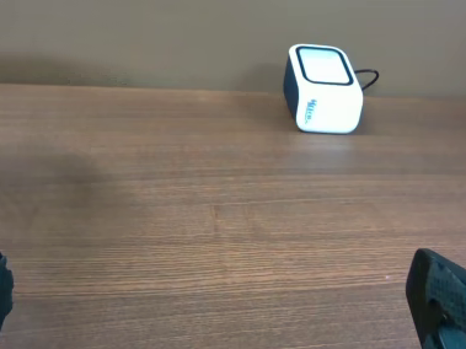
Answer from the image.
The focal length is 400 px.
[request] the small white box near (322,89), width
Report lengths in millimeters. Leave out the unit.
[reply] 112
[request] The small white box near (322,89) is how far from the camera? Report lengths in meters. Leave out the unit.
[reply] 0.524
